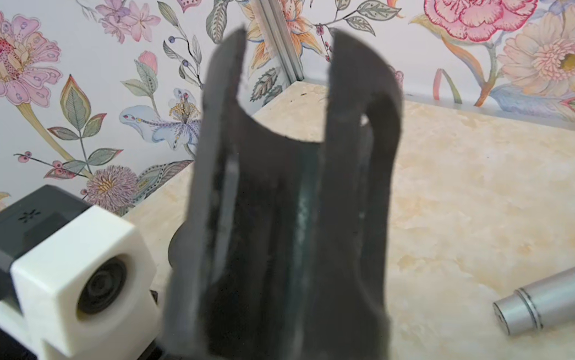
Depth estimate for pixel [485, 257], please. 36.7 cm
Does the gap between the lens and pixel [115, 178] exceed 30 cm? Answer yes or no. yes
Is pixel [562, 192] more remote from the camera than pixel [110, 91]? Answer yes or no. no
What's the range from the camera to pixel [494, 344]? 31.0 cm
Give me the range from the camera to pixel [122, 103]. 68.2 cm
